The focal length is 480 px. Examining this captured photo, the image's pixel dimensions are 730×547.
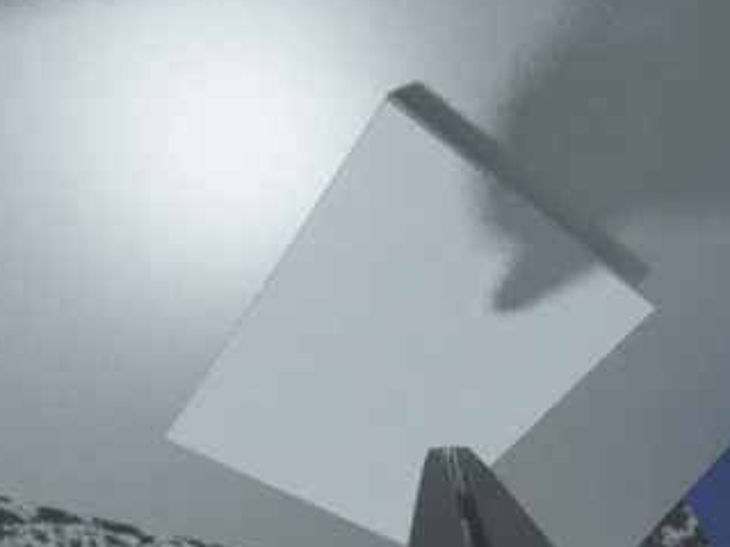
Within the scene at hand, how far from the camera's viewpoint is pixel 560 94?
0.695ft

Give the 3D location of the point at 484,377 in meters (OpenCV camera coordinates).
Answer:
(0.061, 0.052, 0.230)

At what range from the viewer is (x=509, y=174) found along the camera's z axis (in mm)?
228

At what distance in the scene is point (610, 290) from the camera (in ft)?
0.678

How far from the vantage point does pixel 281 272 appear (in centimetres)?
21.5

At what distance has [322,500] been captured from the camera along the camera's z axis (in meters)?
0.271

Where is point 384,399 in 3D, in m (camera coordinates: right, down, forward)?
(0.011, 0.065, 0.240)

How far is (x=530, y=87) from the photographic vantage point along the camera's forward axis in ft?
0.696

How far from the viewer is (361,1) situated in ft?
0.675

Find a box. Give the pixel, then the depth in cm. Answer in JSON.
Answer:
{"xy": [404, 329], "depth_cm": 22.2}

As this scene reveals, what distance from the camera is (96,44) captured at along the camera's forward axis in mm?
222
